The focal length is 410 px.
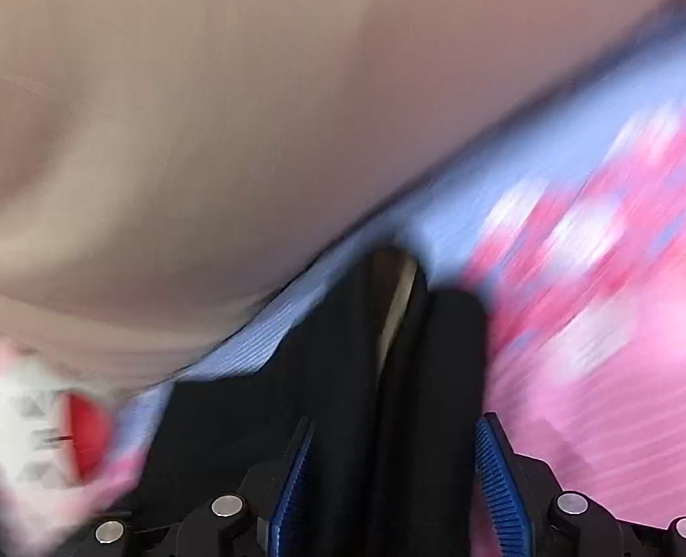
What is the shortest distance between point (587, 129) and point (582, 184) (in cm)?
5.1

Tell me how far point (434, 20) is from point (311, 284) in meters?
0.239

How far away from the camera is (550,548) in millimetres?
58

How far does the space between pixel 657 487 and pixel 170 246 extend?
1.019ft

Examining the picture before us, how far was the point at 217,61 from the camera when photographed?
0.180m

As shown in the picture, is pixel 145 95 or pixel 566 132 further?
pixel 566 132

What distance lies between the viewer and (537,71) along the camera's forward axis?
0.665 ft

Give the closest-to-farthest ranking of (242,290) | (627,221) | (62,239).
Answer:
(627,221), (62,239), (242,290)

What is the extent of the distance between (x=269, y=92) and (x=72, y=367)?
0.560 metres

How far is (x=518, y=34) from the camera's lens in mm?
179

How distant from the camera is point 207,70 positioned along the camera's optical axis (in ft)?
0.602

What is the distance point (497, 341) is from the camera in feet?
0.570

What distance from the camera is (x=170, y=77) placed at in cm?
18.4

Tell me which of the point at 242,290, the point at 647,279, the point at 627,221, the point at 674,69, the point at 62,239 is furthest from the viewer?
the point at 242,290

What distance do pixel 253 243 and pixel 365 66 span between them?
0.155 m

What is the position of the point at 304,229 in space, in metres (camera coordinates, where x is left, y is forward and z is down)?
(0.028, 0.297, -0.036)

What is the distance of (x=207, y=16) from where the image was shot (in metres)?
0.163

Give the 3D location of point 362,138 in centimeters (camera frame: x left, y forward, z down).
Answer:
(-1.0, 23.0, -8.2)

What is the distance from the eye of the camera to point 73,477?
0.585m

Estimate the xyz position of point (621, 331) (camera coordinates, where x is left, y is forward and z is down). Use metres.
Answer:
(-0.103, 0.127, 0.018)

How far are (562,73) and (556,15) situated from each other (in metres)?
0.047

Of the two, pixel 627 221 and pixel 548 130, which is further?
pixel 548 130
